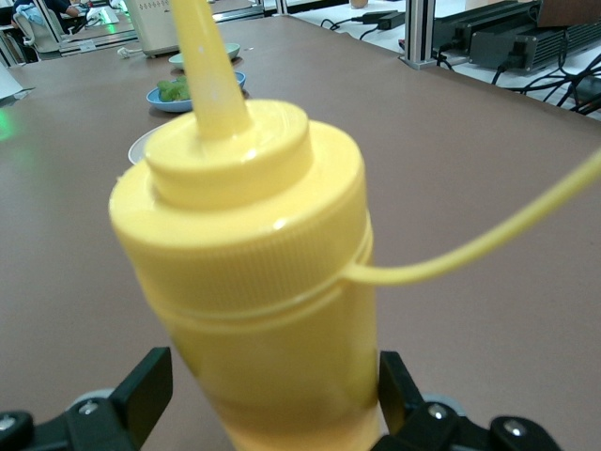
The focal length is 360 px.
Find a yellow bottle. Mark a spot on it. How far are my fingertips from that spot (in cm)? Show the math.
Where the fingertips would meet: pixel (278, 359), depth ≈ 16.4 cm
Yellow bottle: pixel (240, 220), depth ≈ 6.7 cm
Ahead = object depth - fingertip depth = 6.7 - 16.4 = -9.7 cm
Right of the fingertips ≈ -0.1 cm
Down from the fingertips ≈ -6.1 cm
Total distance = sqrt(ahead^2 + right^2 + down^2) = sqrt((-9.7)^2 + (-0.1)^2 + (-6.1)^2) = 11.5 cm
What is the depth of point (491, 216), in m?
0.312
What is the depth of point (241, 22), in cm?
162.3
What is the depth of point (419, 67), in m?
0.694
